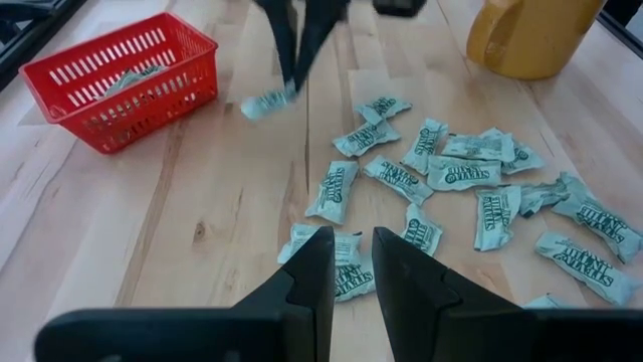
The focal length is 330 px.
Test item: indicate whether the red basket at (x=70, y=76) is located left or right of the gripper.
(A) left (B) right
A

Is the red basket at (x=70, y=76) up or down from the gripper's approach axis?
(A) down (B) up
B

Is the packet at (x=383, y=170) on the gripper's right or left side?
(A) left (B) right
B

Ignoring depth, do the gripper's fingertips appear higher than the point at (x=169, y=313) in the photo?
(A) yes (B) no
A

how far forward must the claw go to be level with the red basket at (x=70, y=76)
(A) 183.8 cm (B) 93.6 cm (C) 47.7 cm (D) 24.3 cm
D

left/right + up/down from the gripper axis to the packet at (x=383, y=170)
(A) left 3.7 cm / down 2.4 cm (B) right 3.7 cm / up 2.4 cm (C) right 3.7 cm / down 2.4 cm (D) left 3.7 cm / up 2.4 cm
C

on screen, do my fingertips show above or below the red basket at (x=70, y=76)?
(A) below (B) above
A

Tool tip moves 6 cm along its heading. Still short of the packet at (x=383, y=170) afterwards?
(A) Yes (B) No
A

